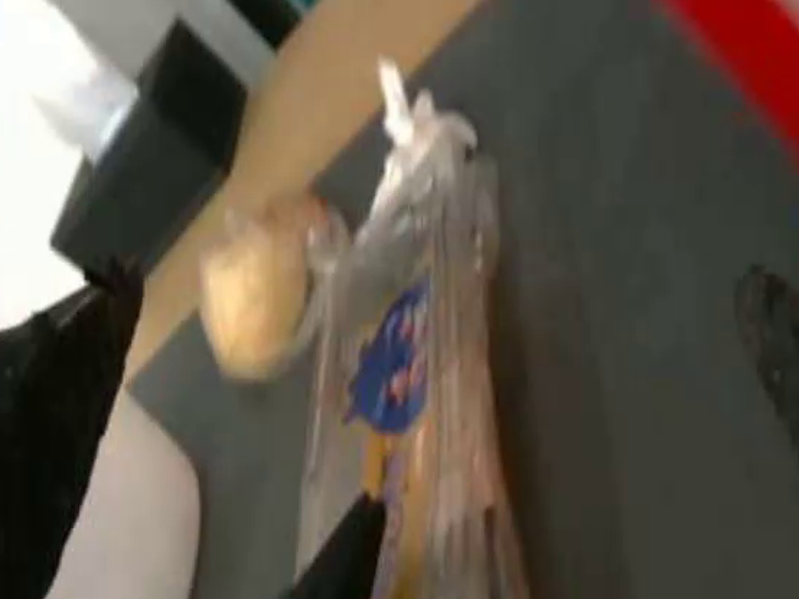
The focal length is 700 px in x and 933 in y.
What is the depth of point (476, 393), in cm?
26.9
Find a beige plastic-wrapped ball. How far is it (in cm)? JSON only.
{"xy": [255, 276], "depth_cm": 41.6}
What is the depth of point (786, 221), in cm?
22.8
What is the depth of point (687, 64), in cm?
28.8
